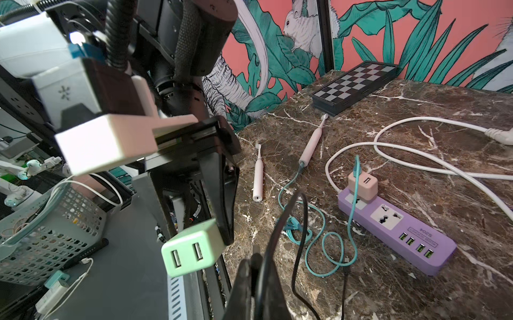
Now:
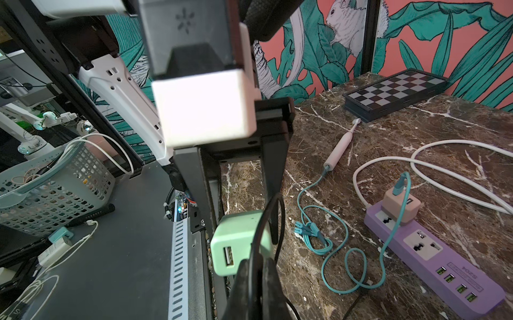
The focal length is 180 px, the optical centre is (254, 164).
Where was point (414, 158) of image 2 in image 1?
[377, 140]
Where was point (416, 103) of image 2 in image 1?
[375, 91]
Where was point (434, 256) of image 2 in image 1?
[397, 225]
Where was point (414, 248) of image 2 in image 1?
[380, 221]
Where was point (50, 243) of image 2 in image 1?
[47, 289]
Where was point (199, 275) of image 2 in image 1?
[195, 288]
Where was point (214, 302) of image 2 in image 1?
[211, 311]
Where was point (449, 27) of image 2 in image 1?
[389, 20]
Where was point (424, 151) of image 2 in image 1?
[384, 133]
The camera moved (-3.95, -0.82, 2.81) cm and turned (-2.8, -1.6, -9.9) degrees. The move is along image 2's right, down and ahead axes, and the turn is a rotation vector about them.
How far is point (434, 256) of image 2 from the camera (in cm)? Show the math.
In image 1: (397, 225)
Lens distortion: small, but non-square pixels can throw off triangulation
Depth ≈ 25.1 cm
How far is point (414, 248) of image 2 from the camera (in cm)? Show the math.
In image 1: (380, 221)
Lens distortion: small, but non-square pixels can throw off triangulation
Depth ≈ 26.7 cm
